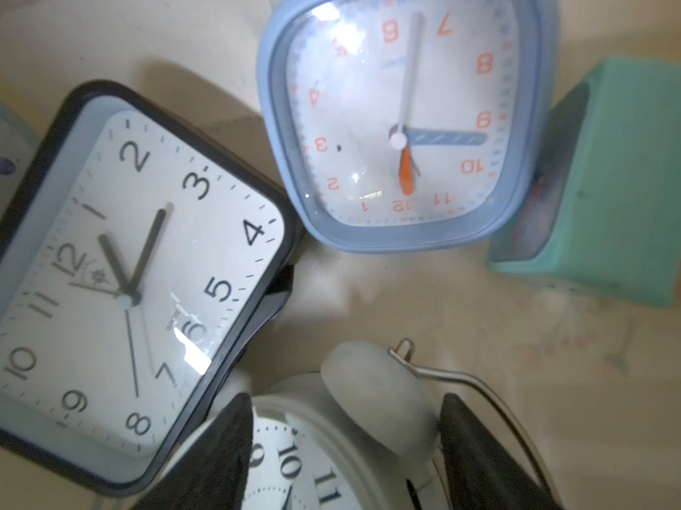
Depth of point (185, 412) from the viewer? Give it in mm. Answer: approx. 133 millimeters
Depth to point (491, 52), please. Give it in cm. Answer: approx. 9 centimeters
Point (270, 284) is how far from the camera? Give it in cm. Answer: approx. 12 centimeters
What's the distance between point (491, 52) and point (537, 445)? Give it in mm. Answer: approx. 171 millimeters
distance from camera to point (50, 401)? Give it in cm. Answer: approx. 14 centimeters
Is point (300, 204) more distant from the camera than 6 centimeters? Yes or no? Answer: yes
